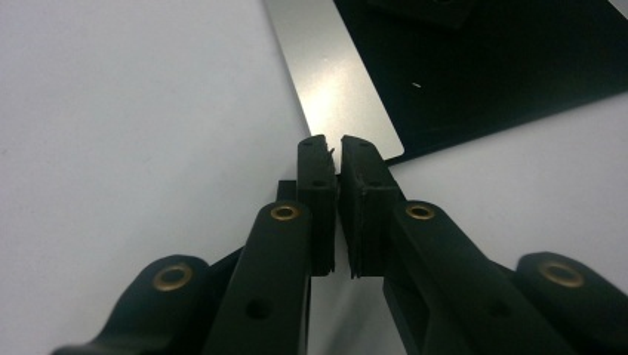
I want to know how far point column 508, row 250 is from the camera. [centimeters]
10.0 cm
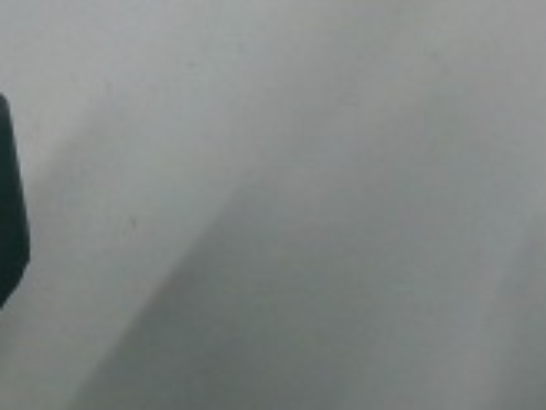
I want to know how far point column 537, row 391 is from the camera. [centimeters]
10.6 cm
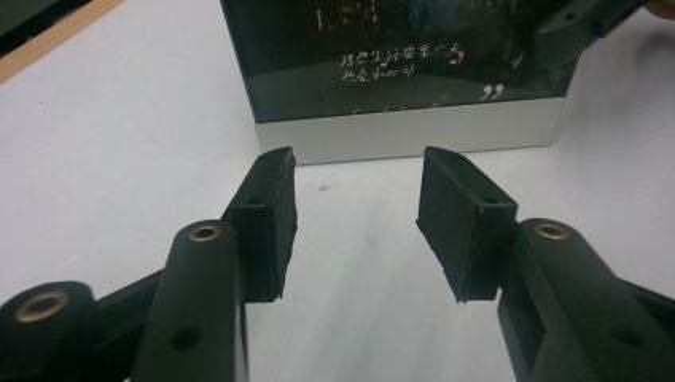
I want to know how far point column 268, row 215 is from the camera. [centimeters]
7.7 cm
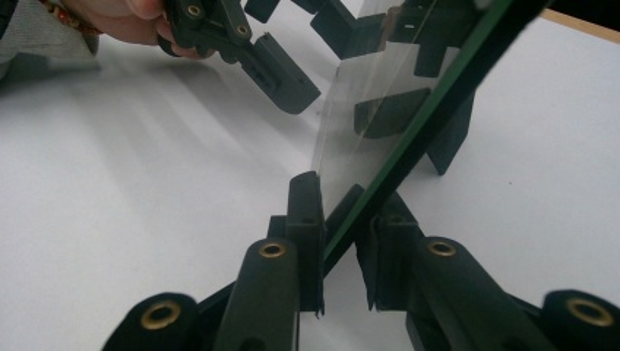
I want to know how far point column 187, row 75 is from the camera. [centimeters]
25.4 cm
